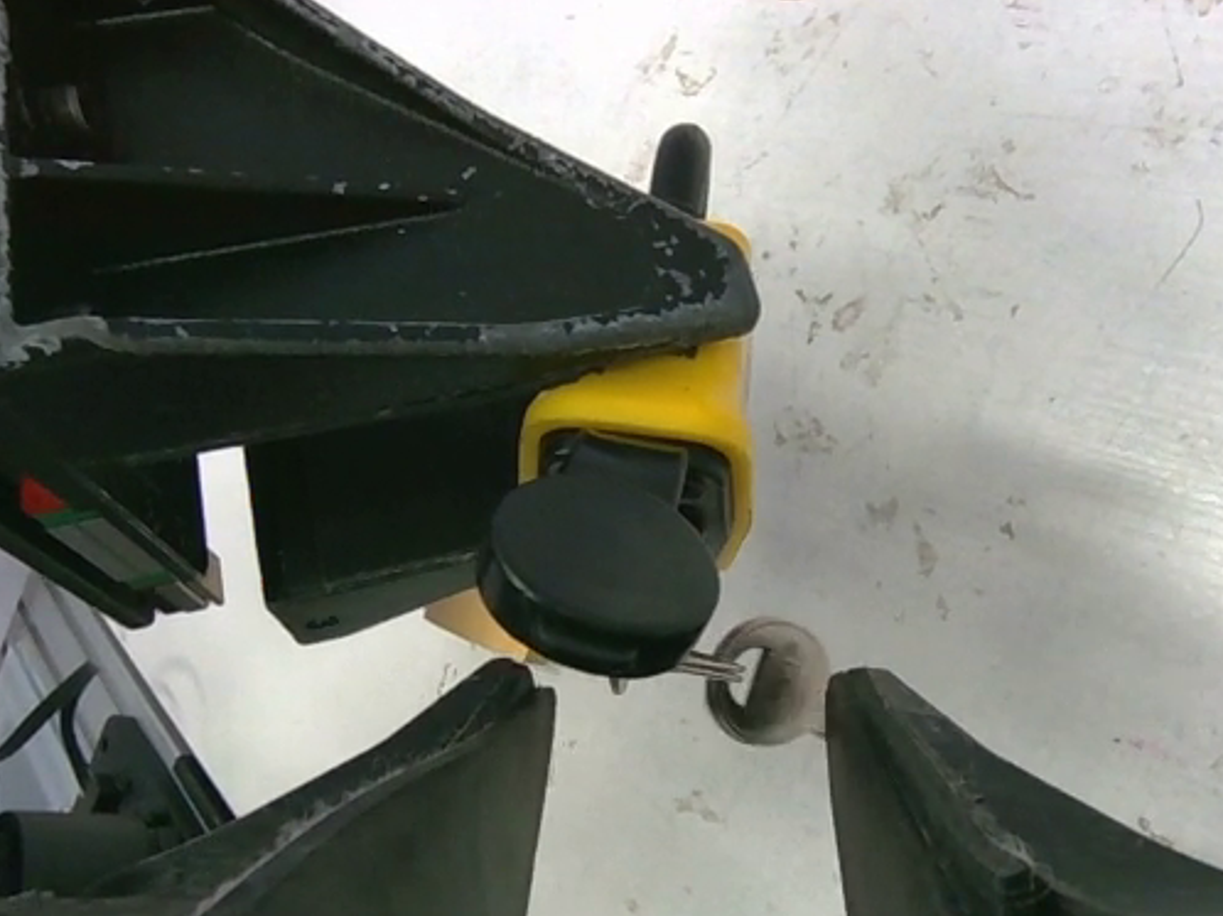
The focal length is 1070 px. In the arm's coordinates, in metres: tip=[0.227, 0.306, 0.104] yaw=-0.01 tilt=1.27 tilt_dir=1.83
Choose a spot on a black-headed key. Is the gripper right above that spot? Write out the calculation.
Black-headed key: pixel (600, 570)
Going straight down, the gripper lands at: (1005, 749)
Error right in the picture ≈ 0.027 m, after correcting for the viewing angle (in raw pixels, the point is left of the landing spot)
Error up in the picture ≈ 0.002 m
Picture right, in the arm's axes = (cos(yaw), sin(yaw)) = (cos(-0.01), sin(-0.01)) = (1.000, -0.010)
Picture up, in the arm's axes = (-sin(yaw), cos(yaw)) = (0.010, 1.000)
Move = error right · picture right + error up · picture up = 0.027 · (1.000, -0.010) + 0.002 · (0.010, 1.000) = (0.027, 0.002) m
Goal = tip + move = (0.227, 0.306) + (0.027, 0.002) = (0.254, 0.308) m
Distance to move = √(0.027² + 0.002²) = 0.027 m
Lined up (within 0.02 m)? 0.027 ≥ 0.02, so no
